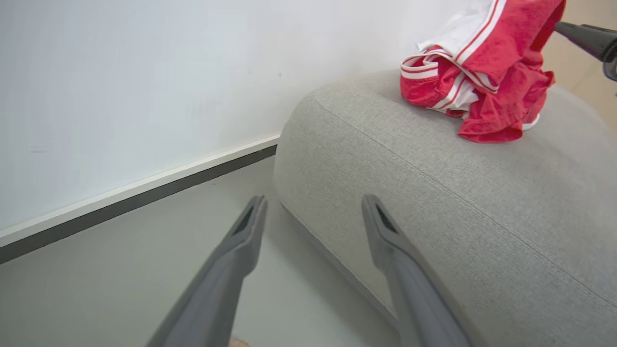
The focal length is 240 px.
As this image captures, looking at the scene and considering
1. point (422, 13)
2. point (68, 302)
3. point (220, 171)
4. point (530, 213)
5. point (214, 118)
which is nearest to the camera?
point (530, 213)

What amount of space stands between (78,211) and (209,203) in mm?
253

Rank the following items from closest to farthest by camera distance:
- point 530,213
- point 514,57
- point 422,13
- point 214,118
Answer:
point 530,213 < point 514,57 < point 214,118 < point 422,13

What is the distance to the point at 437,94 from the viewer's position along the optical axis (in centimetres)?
32.1

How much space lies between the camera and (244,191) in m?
0.649

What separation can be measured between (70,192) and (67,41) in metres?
0.270

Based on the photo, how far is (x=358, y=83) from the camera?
408mm

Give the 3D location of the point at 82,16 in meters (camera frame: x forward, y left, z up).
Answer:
(0.301, 0.314, 0.232)

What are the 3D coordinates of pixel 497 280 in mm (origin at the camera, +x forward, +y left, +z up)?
(249, -206, -105)

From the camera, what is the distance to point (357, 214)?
0.348 meters

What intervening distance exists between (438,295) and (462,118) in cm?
36.5

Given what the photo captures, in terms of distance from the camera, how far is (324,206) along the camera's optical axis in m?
0.396

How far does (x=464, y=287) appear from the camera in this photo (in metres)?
0.269

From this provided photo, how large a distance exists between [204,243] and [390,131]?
0.445 meters

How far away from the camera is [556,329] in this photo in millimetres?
223

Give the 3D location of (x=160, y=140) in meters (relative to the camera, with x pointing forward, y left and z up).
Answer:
(0.490, 0.314, 0.092)

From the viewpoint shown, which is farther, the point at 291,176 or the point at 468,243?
the point at 291,176

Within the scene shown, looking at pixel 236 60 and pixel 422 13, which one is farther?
pixel 422 13

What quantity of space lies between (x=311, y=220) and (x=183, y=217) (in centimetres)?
32.2

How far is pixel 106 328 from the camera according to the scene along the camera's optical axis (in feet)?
1.223

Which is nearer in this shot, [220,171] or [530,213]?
[530,213]

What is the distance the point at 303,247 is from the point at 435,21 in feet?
3.489

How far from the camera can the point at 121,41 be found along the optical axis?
0.349 metres
